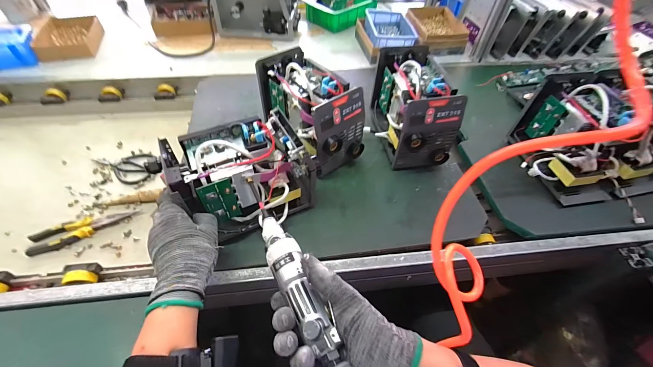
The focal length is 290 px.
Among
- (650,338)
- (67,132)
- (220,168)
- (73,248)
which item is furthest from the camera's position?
(67,132)

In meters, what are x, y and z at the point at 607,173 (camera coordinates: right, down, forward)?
(0.545, -0.018, 0.570)

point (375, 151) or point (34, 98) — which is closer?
point (375, 151)

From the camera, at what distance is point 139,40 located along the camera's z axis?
0.948 meters

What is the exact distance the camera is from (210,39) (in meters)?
0.970

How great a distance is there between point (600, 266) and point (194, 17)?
1.305 m

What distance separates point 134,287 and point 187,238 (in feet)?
0.595

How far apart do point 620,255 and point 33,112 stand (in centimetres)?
142.6

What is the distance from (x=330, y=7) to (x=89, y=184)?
904 millimetres

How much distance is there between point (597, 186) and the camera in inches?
22.98

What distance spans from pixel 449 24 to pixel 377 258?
871 mm

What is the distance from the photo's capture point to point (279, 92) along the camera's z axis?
586 millimetres

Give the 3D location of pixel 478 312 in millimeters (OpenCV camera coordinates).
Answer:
(522, 444, 1012)

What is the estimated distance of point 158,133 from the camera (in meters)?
0.797

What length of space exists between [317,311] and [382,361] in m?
0.077

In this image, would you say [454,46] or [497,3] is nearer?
[497,3]

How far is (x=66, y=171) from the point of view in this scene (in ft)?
2.325

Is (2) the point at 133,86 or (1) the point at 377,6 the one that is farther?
(1) the point at 377,6

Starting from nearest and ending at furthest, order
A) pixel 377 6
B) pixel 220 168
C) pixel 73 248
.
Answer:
pixel 220 168
pixel 73 248
pixel 377 6

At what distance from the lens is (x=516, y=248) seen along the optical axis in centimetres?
52.8

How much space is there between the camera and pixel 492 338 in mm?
991

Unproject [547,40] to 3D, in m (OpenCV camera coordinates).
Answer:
(0.687, -0.444, 0.915)

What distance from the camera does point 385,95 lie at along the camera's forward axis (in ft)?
2.151
